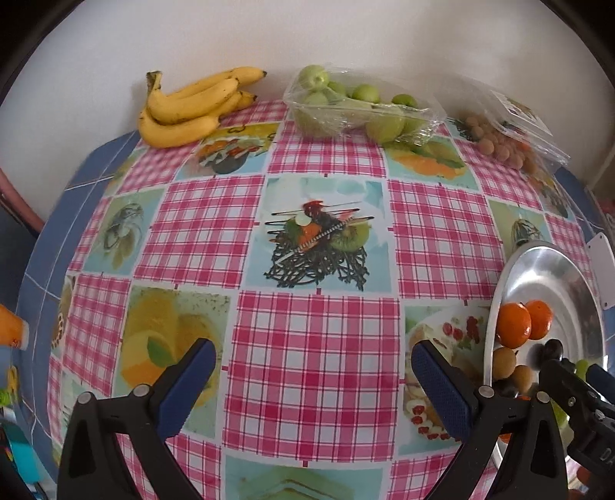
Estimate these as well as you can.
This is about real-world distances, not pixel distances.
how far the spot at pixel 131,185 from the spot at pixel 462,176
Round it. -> Looks like 0.44 metres.
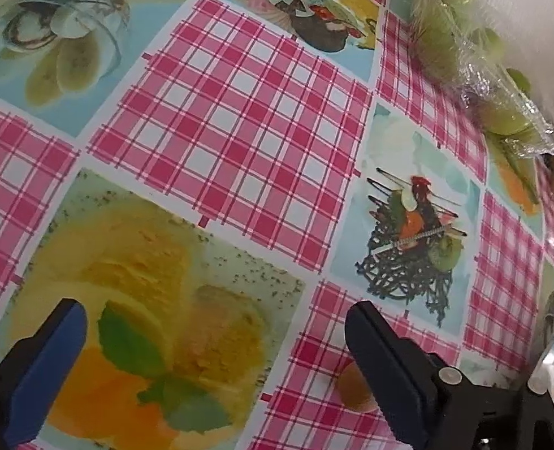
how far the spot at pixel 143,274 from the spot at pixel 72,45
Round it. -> Looks like 0.12 metres.
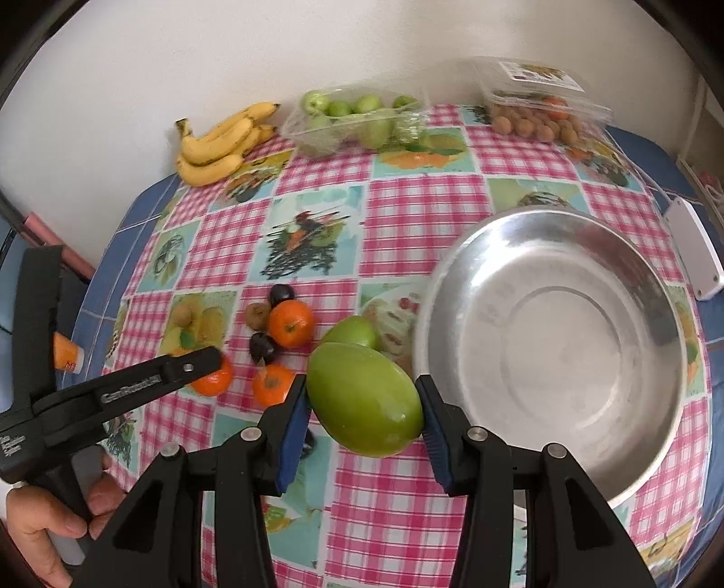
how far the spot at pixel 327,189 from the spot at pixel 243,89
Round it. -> Looks like 0.30 metres.
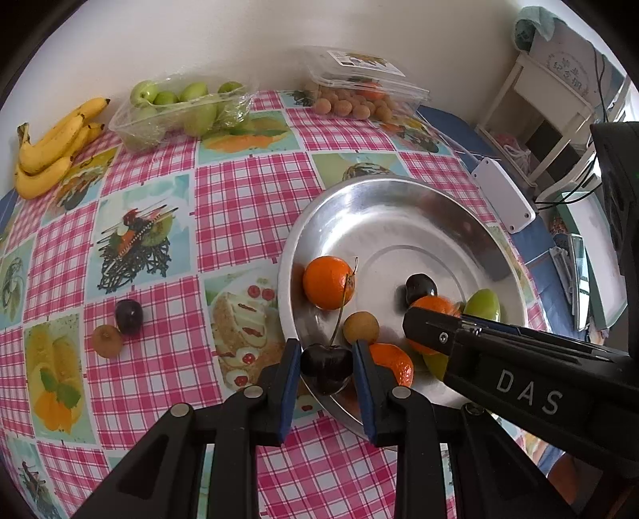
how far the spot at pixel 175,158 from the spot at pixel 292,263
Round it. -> Looks like 0.20 metres.
